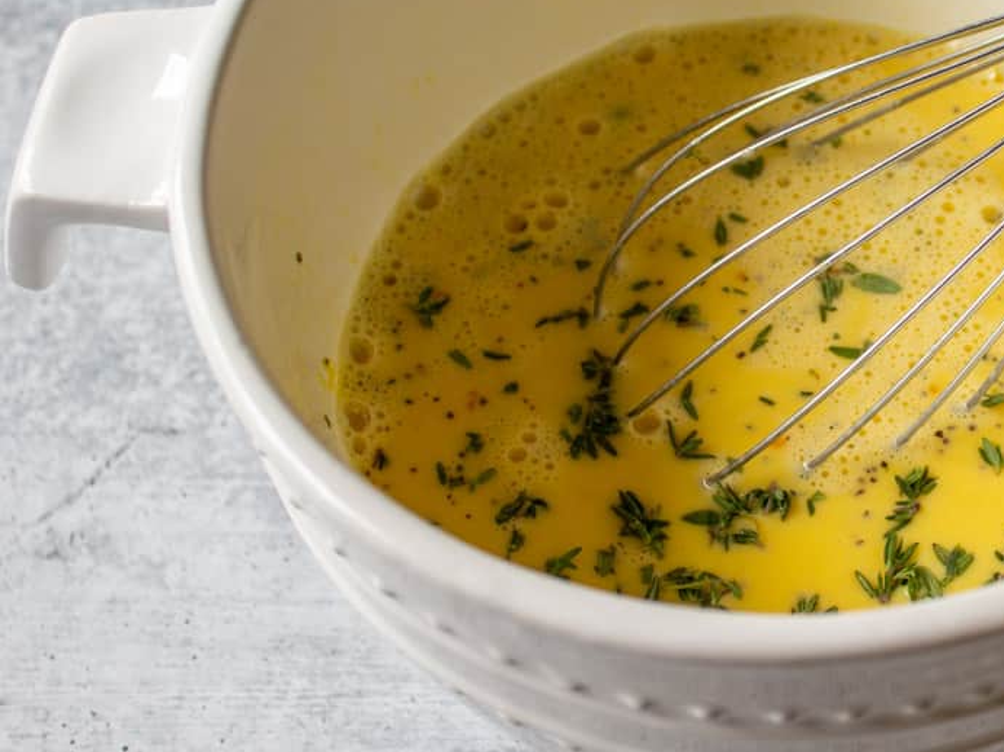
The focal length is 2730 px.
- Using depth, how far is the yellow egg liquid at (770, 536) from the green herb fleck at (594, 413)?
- 3.8 cm
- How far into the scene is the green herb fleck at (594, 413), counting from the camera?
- 45.1 cm
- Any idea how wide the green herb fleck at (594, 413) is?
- 0.9 cm
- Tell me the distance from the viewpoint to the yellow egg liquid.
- 43.5 cm
